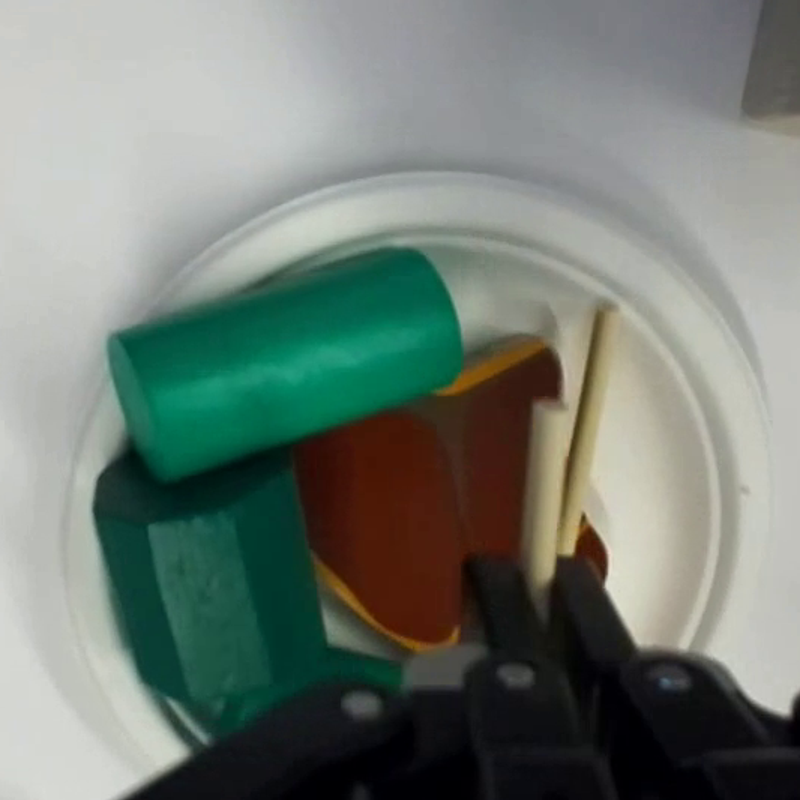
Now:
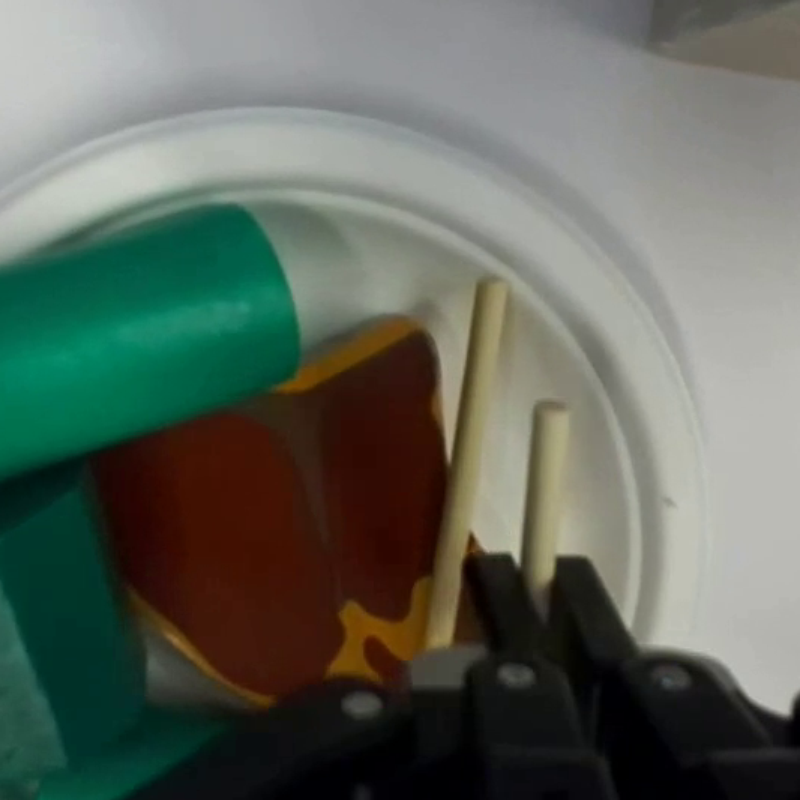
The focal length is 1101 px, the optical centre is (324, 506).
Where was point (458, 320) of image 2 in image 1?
[579, 340]
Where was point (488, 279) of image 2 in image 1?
[604, 307]
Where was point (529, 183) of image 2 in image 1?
[638, 229]
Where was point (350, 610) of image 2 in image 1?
hidden
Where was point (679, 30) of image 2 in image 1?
[768, 112]
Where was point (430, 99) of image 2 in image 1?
[561, 161]
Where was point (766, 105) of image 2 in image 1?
out of view
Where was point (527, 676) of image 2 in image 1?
on the gripper
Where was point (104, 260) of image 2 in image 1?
[318, 294]
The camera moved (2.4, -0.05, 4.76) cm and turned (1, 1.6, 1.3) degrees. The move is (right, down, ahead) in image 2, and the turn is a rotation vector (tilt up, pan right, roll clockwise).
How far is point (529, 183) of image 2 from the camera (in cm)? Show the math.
Same point in image 1: (638, 229)
Lens distortion: small
Without the rotation = (638, 229) rotated by (-1, -1.6, -1.3) degrees = (598, 245)
Disparity in x = 598 − 529 = 69 px
Pixels from centre = 598 − 324 = 274 px
Depth = (focal length × move right − pixels from centre × move ahead) ÷ disparity = (1101 × 2.4 − 274 × 4.76) ÷ 69 = (2642.4 − 1304.24) ÷ 69 = 1338.16 ÷ 69 = 19.4 cm
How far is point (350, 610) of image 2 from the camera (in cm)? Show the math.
Same point in image 1: hidden, so can't triangulate
Depth ≈ 17.8 cm
